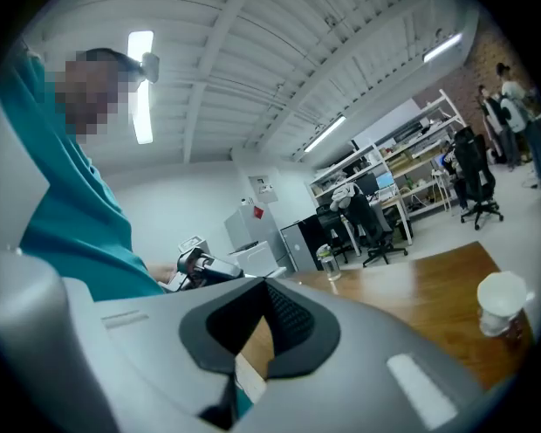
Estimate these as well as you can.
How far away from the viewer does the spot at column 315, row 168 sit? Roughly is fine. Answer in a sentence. It's about 3.7 m away.
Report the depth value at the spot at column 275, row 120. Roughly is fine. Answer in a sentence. It's 2.1 m away.
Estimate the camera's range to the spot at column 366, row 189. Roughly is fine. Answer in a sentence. The camera is 2.0 m from the spot at column 366, row 189.
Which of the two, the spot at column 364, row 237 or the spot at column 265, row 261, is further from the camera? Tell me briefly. The spot at column 364, row 237.
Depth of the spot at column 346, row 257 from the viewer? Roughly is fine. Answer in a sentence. It's about 2.0 m away.
